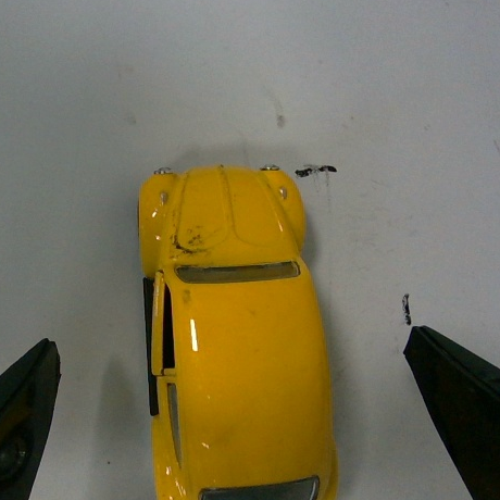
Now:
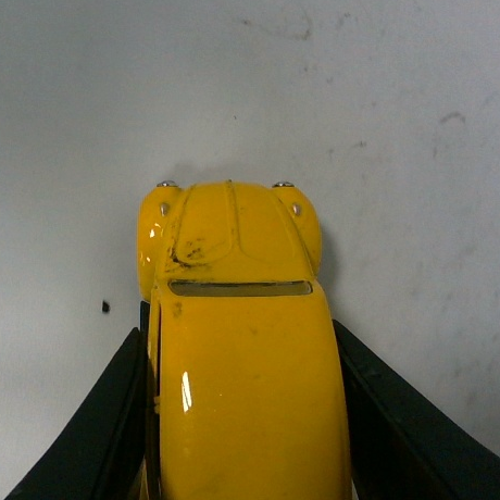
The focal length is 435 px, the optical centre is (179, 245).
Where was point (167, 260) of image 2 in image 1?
moved
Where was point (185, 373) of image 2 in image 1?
moved
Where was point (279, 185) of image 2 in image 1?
moved
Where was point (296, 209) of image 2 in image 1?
moved
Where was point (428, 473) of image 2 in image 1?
on the gripper
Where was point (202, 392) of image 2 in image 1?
moved
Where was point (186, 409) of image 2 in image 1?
moved
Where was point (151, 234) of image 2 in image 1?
moved
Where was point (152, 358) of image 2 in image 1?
on the gripper
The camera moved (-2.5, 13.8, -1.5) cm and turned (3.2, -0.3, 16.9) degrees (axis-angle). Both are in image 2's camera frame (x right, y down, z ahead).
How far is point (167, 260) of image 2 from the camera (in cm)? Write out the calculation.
In image 1: it moved, so can't triangulate
Depth by eye ≈ 9.3 cm
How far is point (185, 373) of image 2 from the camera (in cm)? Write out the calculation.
In image 1: it moved, so can't triangulate
Depth by eye ≈ 7.6 cm
